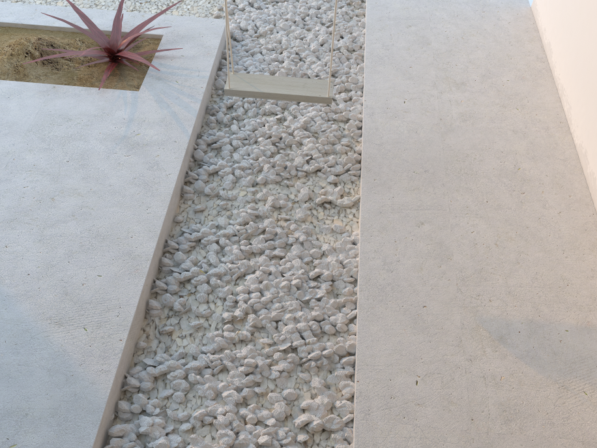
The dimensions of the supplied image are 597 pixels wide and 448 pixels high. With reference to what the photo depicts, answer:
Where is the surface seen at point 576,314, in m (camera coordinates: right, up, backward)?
(1.10, -0.36, -2.24)

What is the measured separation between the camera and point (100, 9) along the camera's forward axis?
3.83 m

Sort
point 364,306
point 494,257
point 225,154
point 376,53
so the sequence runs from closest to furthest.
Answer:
point 364,306, point 494,257, point 225,154, point 376,53

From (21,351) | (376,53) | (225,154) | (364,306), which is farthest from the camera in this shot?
(376,53)

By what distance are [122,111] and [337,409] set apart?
1.84 metres

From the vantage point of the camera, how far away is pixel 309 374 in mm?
2083

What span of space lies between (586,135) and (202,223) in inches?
74.7

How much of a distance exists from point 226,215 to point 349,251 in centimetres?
58

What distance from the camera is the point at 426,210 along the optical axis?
261 centimetres

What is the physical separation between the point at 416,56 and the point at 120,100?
1697mm

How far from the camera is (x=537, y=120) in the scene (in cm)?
310

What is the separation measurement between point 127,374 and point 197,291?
1.46 feet

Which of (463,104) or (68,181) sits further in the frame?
(463,104)

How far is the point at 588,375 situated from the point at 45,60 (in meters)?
3.04

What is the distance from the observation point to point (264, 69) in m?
3.38

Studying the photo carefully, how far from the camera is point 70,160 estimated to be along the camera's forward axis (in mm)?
2674

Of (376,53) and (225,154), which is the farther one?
(376,53)

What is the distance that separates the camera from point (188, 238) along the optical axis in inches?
97.5

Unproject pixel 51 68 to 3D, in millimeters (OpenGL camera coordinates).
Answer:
(-1321, 827, -3202)

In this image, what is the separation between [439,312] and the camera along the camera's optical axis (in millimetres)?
2230

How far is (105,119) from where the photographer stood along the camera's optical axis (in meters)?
2.89

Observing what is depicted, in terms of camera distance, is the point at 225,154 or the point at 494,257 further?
the point at 225,154

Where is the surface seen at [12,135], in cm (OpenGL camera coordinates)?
(-135, 41, -278)
